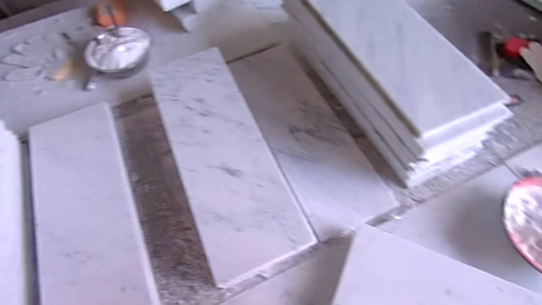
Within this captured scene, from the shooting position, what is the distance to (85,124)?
642 millimetres

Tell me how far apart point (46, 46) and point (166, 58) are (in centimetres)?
32.3

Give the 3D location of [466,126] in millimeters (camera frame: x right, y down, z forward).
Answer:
(282, -38, 462)

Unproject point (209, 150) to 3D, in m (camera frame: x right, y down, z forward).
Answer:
(-0.106, -0.003, 0.553)

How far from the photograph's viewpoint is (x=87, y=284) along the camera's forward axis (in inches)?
18.98

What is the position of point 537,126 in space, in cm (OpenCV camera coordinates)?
(52.8, -5.2, 63.4)

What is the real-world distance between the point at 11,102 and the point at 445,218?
939 mm

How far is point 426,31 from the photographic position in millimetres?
550

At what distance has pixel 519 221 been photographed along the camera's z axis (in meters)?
0.50

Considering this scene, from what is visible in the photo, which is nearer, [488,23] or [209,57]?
[209,57]

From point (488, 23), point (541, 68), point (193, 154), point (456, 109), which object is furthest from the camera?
point (488, 23)

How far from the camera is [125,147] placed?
666mm

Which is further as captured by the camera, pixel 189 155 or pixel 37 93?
pixel 37 93

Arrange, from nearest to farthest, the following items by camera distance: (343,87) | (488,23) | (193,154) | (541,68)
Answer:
(193,154), (343,87), (541,68), (488,23)

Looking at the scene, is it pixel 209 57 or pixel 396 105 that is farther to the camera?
pixel 209 57

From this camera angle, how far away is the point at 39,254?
0.52 metres

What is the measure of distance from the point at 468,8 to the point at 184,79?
0.77 m

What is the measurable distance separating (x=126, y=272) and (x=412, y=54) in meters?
0.57

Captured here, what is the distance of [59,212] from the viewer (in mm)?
548

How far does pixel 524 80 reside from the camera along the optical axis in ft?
2.31

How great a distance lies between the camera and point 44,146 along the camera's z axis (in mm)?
626

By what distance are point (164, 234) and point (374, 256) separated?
351 mm

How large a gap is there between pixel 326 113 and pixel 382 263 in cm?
31.7
